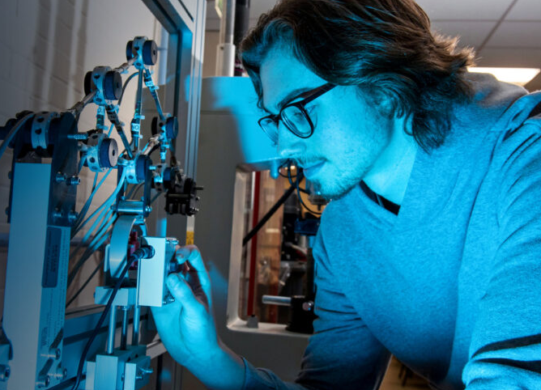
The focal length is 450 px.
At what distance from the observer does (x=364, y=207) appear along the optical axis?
3.15 ft

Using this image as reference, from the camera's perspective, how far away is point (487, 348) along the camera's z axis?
47 centimetres

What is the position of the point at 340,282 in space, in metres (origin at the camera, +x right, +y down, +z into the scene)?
(0.16, 0.20, 1.03)

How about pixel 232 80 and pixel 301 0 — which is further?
pixel 232 80

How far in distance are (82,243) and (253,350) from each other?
0.59 meters

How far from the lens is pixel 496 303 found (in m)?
0.49

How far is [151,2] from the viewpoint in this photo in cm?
105

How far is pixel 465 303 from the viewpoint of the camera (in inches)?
31.0

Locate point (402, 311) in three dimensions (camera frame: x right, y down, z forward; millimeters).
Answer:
(277, 244, 940)

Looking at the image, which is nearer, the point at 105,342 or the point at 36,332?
the point at 36,332

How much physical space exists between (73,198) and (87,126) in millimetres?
1254

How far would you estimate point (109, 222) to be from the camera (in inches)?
35.1

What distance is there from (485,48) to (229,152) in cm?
366

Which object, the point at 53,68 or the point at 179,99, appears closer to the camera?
the point at 179,99

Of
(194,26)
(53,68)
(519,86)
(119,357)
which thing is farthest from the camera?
(53,68)

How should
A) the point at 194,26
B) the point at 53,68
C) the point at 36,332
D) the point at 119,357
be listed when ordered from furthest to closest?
the point at 53,68 → the point at 194,26 → the point at 119,357 → the point at 36,332

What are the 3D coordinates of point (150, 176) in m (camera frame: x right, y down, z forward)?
(-0.20, -0.03, 0.76)

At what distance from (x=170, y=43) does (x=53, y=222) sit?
768 millimetres

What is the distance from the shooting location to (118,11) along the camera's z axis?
2.10 meters

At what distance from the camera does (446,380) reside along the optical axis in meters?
0.96

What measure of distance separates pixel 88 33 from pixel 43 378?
1.67 meters

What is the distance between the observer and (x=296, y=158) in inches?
36.9

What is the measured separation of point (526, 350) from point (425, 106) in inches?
22.5
